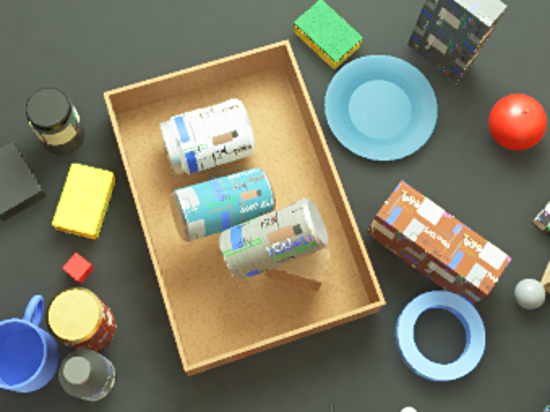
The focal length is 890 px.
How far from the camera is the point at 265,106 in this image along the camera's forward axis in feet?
4.12

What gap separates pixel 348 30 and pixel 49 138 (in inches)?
17.50

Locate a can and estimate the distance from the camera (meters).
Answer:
(273,239), 1.073 meters

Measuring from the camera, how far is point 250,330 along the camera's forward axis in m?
1.18

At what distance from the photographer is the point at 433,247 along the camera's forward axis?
1.11 m

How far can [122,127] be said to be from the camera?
124.1 centimetres

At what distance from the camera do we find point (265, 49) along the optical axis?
1201 millimetres

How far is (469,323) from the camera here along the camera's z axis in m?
1.17

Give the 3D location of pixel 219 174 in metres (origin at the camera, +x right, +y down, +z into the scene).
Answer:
(-0.076, -0.044, 1.229)

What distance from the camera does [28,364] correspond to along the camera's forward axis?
1.16m

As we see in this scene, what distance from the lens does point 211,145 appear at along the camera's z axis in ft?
3.81

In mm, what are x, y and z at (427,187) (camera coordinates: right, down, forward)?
(213, -27, 1237)
